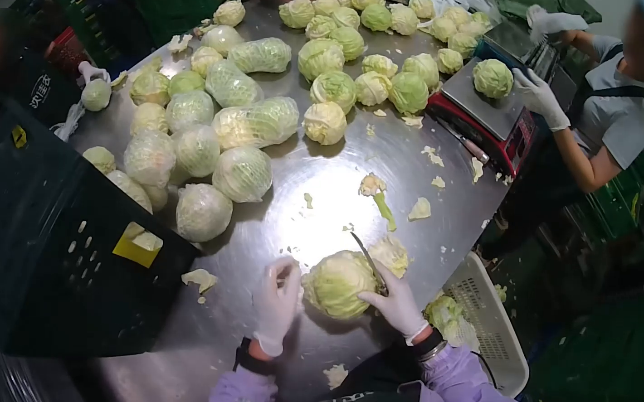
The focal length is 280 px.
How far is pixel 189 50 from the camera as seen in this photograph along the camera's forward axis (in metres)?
0.853

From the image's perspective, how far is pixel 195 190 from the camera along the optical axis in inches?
20.47

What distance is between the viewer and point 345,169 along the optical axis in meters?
0.663

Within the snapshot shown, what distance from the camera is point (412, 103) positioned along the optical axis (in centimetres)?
68.3

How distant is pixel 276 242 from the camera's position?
601 mm

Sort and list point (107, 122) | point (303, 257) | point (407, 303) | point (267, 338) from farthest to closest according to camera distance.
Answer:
point (107, 122) > point (303, 257) > point (407, 303) > point (267, 338)

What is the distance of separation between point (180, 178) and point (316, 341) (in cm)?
49.6

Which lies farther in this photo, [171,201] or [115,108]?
[115,108]

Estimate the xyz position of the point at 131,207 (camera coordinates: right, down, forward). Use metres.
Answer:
(-0.349, 0.011, 0.426)

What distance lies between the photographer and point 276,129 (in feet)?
1.987

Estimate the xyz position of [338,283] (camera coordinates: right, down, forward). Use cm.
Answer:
(2.7, 13.3, 43.6)

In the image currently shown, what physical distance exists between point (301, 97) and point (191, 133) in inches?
16.67

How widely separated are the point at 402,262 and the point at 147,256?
1.630ft

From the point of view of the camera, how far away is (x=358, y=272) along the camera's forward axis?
1.487ft

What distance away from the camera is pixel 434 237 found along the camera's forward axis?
600 mm

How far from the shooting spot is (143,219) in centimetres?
43.0

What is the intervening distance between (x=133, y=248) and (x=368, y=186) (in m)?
0.500

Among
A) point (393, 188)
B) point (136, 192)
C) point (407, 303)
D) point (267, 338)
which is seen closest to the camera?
point (267, 338)

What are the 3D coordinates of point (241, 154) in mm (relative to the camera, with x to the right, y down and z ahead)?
(-161, -94, 538)

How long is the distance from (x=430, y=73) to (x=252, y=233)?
0.645 meters

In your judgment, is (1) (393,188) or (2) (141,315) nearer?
(2) (141,315)

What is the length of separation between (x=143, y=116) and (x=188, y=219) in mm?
342

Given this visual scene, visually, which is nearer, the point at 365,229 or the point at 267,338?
the point at 267,338
